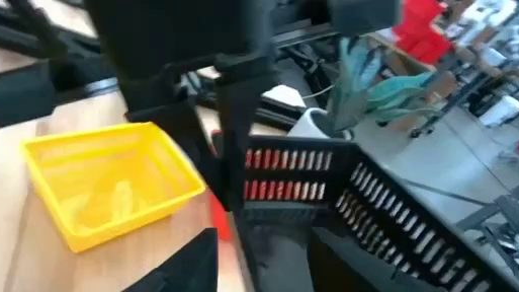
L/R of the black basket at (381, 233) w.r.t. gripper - Right.
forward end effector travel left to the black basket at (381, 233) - 103 mm.
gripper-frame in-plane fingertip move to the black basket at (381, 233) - 90 mm to the right; 54 mm down.
